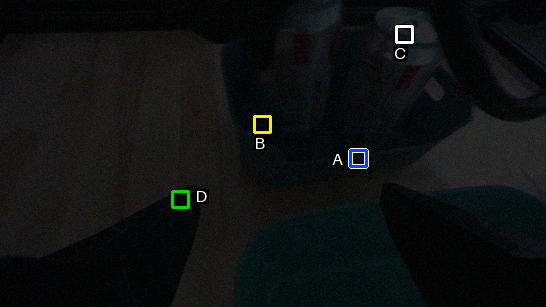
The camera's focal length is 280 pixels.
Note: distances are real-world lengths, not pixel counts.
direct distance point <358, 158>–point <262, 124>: 12 cm
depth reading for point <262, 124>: 30 cm
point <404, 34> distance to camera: 21 cm
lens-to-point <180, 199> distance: 9 cm
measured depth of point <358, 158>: 23 cm
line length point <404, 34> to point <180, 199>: 20 cm
